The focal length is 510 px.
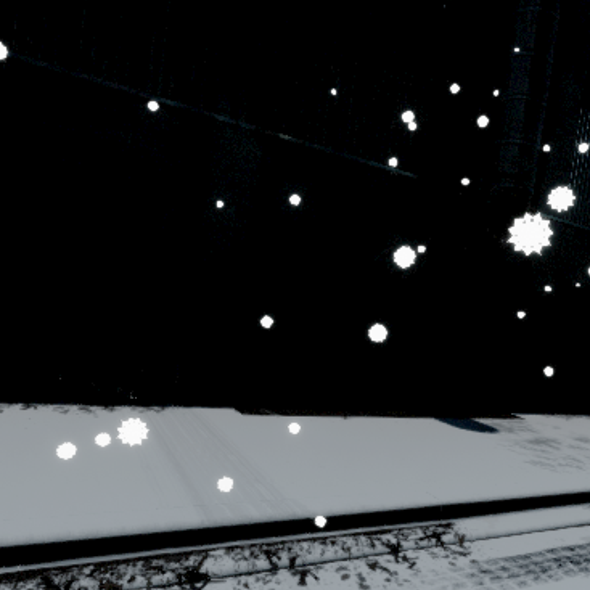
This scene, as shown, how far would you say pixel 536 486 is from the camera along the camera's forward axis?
6.41 meters

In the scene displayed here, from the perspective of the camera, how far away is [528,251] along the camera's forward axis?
1.71 meters

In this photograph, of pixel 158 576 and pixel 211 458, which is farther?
pixel 211 458

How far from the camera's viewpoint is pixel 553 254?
12.4 meters

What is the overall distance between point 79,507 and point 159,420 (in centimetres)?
322

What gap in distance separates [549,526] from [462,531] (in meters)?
1.30

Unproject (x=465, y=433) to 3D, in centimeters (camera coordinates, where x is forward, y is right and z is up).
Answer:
(930, 323, -264)

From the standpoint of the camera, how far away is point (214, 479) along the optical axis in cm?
554

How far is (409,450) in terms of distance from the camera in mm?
7607

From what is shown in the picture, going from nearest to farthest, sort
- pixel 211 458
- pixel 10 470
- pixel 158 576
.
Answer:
pixel 158 576 → pixel 10 470 → pixel 211 458

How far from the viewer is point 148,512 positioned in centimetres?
451

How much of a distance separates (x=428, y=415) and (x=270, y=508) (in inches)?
258

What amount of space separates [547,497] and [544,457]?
2090 millimetres

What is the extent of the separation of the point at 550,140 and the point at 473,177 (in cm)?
247

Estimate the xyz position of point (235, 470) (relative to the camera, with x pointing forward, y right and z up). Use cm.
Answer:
(593, -67, -205)

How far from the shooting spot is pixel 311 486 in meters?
5.64

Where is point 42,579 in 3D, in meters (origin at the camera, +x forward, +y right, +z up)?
(3.74, -1.79, -2.06)

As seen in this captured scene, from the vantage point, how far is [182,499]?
496cm

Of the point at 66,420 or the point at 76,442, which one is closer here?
the point at 76,442

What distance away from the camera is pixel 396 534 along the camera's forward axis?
5042mm

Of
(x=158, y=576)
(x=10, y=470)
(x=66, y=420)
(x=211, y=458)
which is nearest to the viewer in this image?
(x=158, y=576)

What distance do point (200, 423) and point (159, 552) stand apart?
360 centimetres
